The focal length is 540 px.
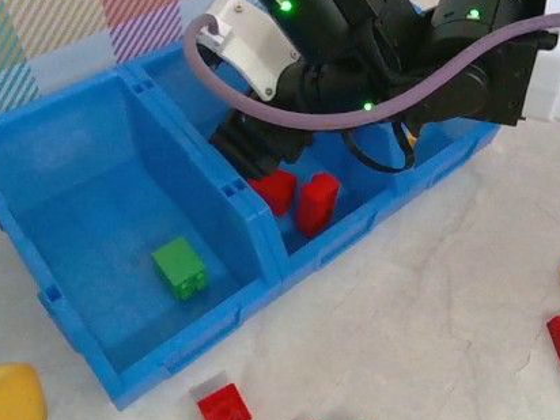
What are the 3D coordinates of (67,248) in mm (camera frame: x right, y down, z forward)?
(-195, 35, 501)

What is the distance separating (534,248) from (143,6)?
48.6 centimetres

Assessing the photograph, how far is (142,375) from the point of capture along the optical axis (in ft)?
1.282

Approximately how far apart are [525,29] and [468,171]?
0.335 meters

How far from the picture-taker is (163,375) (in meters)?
0.417

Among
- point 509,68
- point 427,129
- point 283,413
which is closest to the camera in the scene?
point 509,68

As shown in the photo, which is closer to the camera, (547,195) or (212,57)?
(212,57)

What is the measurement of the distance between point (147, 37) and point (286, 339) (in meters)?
0.370

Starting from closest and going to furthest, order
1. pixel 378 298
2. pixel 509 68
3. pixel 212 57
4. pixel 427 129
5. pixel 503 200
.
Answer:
1. pixel 509 68
2. pixel 212 57
3. pixel 378 298
4. pixel 503 200
5. pixel 427 129

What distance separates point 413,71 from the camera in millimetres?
308

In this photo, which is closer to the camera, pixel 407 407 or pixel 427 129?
pixel 407 407

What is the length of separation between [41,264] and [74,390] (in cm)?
12.4

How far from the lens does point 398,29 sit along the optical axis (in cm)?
31.9

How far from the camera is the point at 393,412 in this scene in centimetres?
44.0

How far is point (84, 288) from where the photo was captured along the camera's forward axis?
0.481 metres

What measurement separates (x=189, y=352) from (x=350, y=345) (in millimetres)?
140

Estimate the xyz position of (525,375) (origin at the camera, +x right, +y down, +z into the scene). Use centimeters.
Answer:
(21.7, 14.6, 46.4)

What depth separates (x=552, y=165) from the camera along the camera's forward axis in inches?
23.83

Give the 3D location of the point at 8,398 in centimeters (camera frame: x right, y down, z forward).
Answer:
(-4.3, 3.0, 8.6)

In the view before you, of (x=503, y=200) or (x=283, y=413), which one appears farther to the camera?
(x=503, y=200)

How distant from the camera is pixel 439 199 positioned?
56.5 centimetres

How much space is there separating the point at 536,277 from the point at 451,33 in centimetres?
32.9

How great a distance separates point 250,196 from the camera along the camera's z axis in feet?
1.360
